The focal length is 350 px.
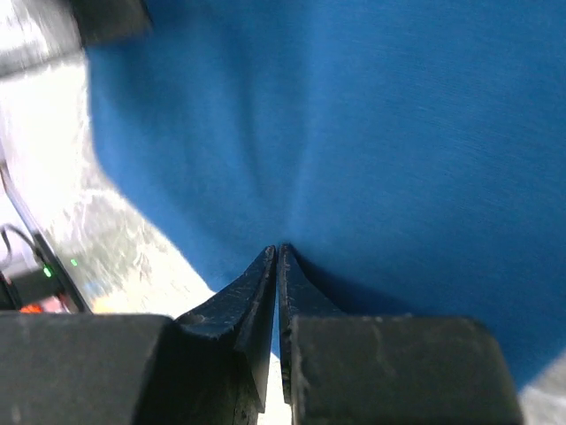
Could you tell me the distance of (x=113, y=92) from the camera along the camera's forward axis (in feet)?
0.710

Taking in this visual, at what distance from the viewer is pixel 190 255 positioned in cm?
20.0

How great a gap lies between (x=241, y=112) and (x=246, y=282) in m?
0.084

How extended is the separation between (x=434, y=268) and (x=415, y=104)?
5.5cm

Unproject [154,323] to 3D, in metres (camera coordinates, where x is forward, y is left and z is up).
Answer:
(0.034, 0.013, -0.011)

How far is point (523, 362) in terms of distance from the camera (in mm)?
110

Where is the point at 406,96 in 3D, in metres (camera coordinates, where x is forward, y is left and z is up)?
(0.110, -0.037, 0.036)

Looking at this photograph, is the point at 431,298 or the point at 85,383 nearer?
the point at 85,383

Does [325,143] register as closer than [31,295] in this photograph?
Yes

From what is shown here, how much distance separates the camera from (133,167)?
0.223 meters

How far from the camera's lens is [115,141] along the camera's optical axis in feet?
0.753

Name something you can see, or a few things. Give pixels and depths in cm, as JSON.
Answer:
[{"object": "cloth", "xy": [370, 133], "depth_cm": 12.0}]

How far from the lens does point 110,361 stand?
31 mm

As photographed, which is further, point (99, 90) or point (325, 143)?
point (99, 90)

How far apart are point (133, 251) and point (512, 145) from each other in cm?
33.0

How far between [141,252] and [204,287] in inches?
4.06

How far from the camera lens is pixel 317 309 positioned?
81mm

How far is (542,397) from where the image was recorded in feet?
0.382
